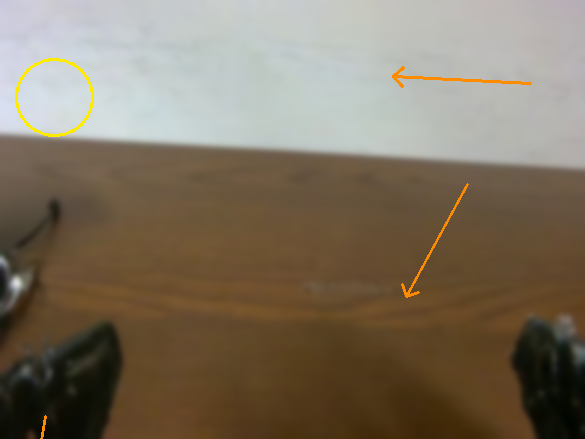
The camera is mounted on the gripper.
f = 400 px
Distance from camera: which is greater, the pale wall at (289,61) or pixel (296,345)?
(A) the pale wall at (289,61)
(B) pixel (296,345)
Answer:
(A)
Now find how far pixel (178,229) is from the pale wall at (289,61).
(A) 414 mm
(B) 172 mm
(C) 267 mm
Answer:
(C)
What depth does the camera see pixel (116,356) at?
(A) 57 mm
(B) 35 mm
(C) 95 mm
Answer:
(C)
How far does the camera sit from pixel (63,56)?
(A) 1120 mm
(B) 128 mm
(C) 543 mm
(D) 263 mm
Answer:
(C)
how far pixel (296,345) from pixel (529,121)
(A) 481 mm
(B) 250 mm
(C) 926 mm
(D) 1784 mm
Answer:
(A)
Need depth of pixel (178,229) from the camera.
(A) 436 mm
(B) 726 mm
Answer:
(A)
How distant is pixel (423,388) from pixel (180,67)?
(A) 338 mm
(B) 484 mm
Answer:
(B)
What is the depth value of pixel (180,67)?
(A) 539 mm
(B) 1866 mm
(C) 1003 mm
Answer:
(A)
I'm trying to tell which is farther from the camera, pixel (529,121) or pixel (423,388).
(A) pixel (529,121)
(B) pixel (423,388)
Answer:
(A)
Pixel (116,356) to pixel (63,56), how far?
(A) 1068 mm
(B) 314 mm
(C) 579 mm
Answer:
(C)
